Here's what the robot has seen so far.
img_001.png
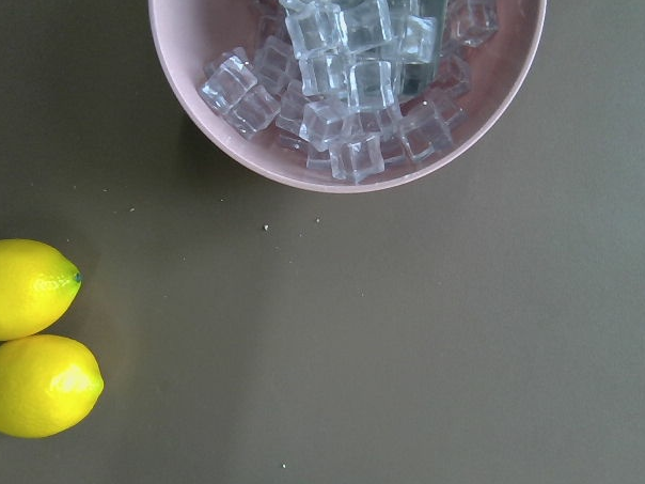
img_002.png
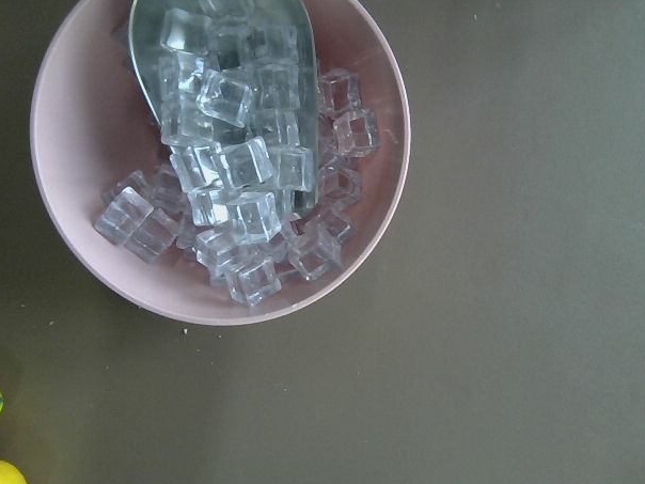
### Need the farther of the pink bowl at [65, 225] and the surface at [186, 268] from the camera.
The surface at [186, 268]

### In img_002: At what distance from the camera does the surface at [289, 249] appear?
~0.287 m

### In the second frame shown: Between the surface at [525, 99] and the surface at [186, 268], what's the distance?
~0.263 m

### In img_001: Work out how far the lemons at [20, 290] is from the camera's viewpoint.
~0.310 m

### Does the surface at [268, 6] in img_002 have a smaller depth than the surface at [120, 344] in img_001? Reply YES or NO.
YES

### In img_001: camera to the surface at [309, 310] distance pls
~0.360 m

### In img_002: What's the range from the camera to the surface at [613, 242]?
~0.358 m

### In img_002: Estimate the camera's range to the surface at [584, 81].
~0.351 m

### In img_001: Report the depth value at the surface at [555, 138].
~0.342 m

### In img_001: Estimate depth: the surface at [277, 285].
~0.359 m

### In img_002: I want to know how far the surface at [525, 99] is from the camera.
~0.351 m

